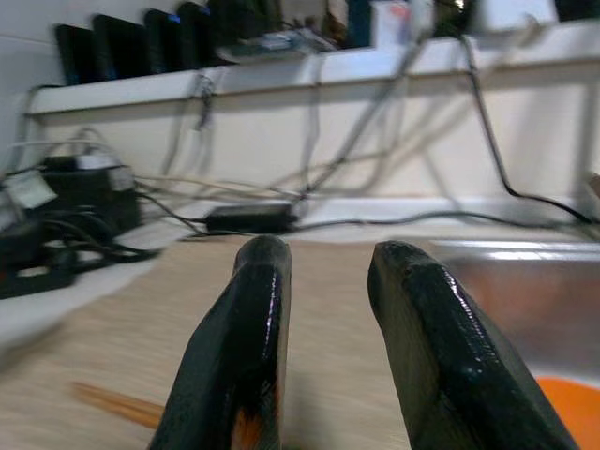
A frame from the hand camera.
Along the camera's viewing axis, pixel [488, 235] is 16.7 inches out.
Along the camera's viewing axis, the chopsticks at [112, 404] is 8.8 inches out.
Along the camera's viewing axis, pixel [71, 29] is 25.2 inches out.
